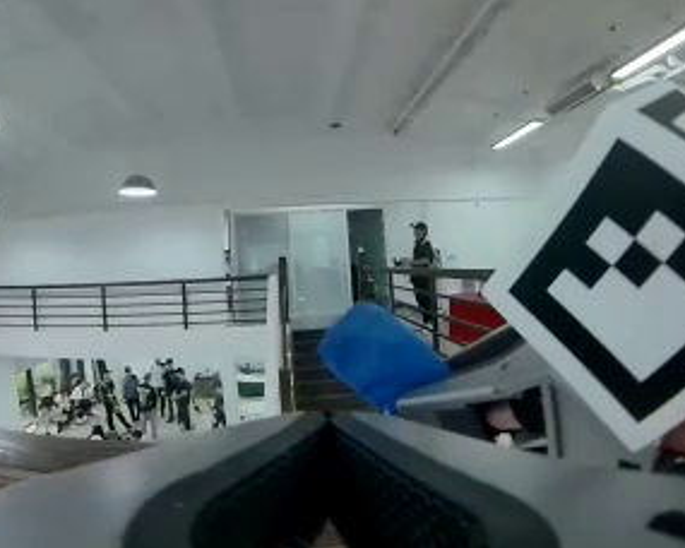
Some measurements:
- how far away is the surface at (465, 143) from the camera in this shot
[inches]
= 253.4
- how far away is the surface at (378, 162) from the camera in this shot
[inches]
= 248.0
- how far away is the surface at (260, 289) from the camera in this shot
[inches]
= 254.6
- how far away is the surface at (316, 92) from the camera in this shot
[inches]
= 190.2
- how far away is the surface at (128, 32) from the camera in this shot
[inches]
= 113.9
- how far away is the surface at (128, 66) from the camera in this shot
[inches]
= 137.7
